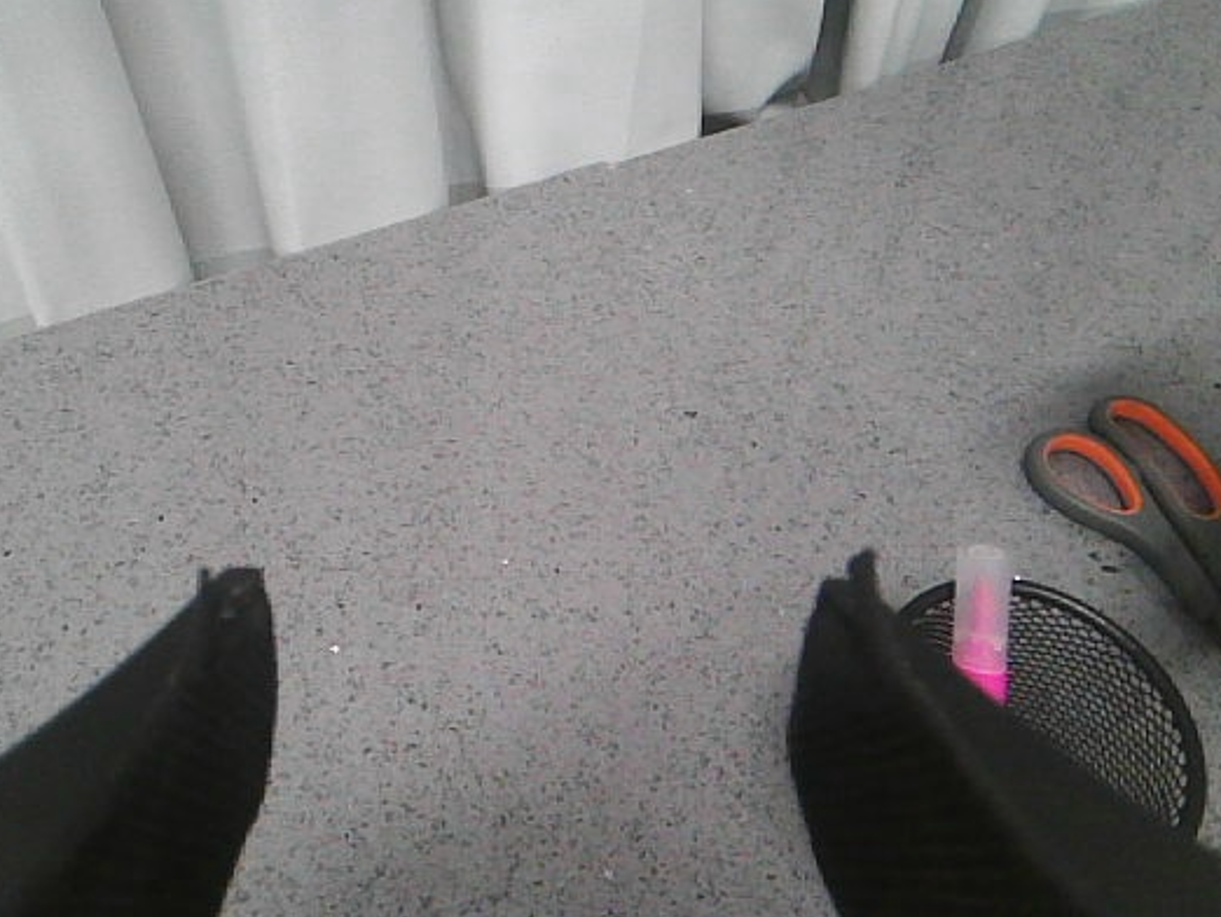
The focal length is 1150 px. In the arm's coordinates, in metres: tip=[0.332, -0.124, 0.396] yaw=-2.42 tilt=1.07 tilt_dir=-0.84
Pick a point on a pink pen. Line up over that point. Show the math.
Pink pen: at (983, 574)
Going straight down, the gripper lands: below the picture
Error right in the picture ≈ 0.132 m
Error up in the picture ≈ 0.115 m
Picture right, in the arm's axes = (cos(yaw), sin(yaw)) = (cos(-2.42), sin(-2.42)) = (-0.751, -0.661)
Picture up, in the arm's axes = (-sin(yaw), cos(yaw)) = (0.661, -0.751)
Move = error right · picture right + error up · picture up = 0.132 · (-0.751, -0.661) + 0.115 · (0.661, -0.751) = (-0.023, -0.174) m
Goal = tip + move = (0.332, -0.124) + (-0.023, -0.174) = (0.309, -0.298) m
Length of the move = √((-0.023)² + (-0.174)²) = 0.176 m
Lined up already (within 0.02 m)? 0.176 ≥ 0.02, so no
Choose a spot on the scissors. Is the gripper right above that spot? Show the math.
Scissors: at (1166, 504)
Going straight down, the gripper lands: below the picture
Error right in the picture ≈ 0.264 m
Error up in the picture ≈ 0.211 m
Picture right, in the arm's axes = (cos(yaw), sin(yaw)) = (cos(-2.42), sin(-2.42)) = (-0.751, -0.661)
Picture up, in the arm's axes = (-sin(yaw), cos(yaw)) = (0.661, -0.751)
Move = error right · picture right + error up · picture up = 0.264 · (-0.751, -0.661) + 0.211 · (0.661, -0.751) = (-0.059, -0.333) m
Goal = tip + move = (0.332, -0.124) + (-0.059, -0.333) = (0.273, -0.457) m
Length of the move = √((-0.059)² + (-0.333)²) = 0.338 m
Lined up (within 0.02 m)? 0.338 ≥ 0.02, so no
